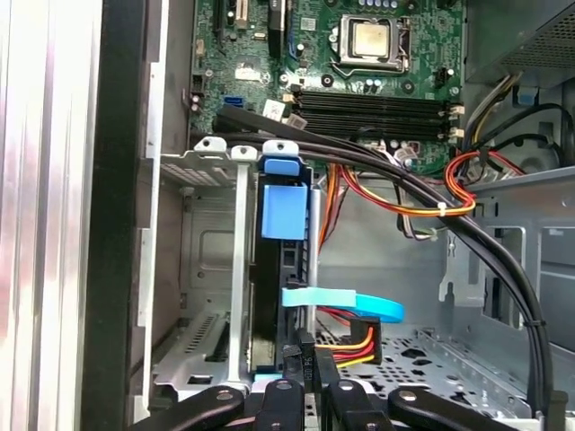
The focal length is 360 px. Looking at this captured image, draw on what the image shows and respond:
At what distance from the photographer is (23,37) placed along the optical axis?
1.061 ft

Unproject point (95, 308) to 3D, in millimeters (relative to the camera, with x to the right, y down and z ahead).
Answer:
(-83, 38, 152)

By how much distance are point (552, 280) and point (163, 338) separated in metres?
0.289

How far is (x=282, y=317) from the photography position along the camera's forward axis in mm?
178

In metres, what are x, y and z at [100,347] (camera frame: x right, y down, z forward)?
(-0.081, 0.055, 0.152)

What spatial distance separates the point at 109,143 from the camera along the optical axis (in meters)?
0.153

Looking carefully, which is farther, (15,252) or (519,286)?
(15,252)

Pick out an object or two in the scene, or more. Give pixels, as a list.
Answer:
- yellow-red power plug (346, 345)
- light blue data cable (346, 304)

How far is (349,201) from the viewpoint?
1.105ft

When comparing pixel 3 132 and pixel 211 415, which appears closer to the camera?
pixel 211 415

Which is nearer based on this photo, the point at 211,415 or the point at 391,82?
the point at 211,415

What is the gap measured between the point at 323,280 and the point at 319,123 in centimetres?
14.3

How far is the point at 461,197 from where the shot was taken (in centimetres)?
27.4

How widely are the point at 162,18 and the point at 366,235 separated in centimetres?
24.4

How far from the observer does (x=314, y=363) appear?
14.0 cm

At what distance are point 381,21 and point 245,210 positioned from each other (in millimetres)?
250

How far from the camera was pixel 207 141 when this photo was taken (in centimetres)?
17.5

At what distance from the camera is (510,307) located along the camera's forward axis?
32.1 cm
